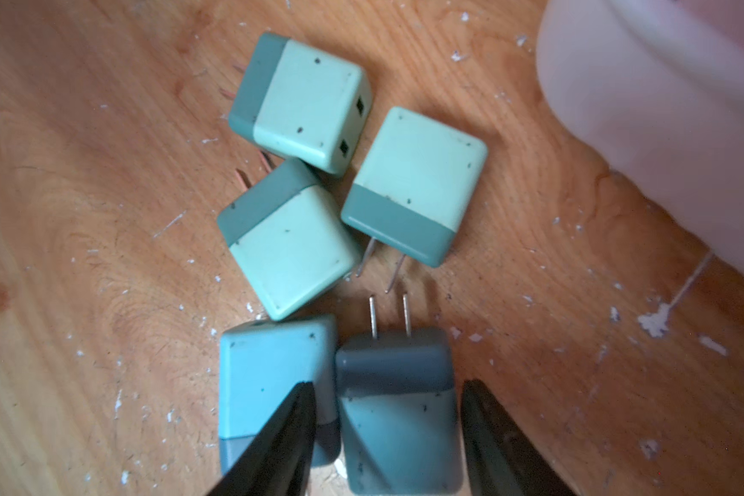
[request] Estimate the distance from the fingertips to the white bin at (x=652, y=116). A rough figure will do. Reply in plain English.
[reply] The distance separating the white bin at (x=652, y=116) from the fingertips is 107 mm.
[request] whats the distance to the light blue plug at (x=395, y=427) from the gripper fingers
A rough figure will do. Reply in plain English.
[reply] Distance from the fingertips to the light blue plug at (x=395, y=427): 8 mm.
